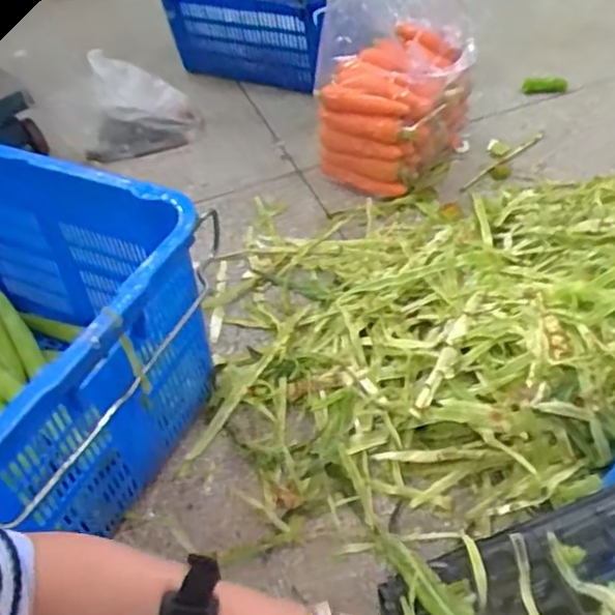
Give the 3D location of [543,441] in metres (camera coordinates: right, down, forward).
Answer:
(0.324, 0.184, 0.870)

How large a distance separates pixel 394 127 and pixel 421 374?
0.520 m

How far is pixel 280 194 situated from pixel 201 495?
714 mm

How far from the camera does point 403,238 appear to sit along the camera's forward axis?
1234 millimetres

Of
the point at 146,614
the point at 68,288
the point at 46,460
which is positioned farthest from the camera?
the point at 68,288

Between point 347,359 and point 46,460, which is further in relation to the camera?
point 347,359

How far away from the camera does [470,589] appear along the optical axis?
0.502 meters

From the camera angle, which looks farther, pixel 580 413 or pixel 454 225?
pixel 454 225

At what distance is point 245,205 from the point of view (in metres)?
1.355

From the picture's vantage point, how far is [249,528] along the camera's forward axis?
35.22 inches

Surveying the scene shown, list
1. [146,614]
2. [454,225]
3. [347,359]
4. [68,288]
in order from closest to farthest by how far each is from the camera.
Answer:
1. [146,614]
2. [347,359]
3. [68,288]
4. [454,225]

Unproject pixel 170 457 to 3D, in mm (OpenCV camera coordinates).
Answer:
(-210, 229, 970)

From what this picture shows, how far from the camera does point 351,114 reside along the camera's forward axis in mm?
1233

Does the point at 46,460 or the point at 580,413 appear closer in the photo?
the point at 46,460

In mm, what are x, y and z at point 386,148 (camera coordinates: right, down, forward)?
(156, -313, 1248)

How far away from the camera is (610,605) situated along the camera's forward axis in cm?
48.2

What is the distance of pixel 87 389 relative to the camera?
0.695 meters

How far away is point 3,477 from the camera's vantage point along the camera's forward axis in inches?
25.15

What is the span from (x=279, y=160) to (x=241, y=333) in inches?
20.29

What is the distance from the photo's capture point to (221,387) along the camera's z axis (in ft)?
3.441

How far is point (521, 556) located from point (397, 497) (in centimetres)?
39.7

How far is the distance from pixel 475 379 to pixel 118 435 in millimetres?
501

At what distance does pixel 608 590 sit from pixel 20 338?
2.841 feet
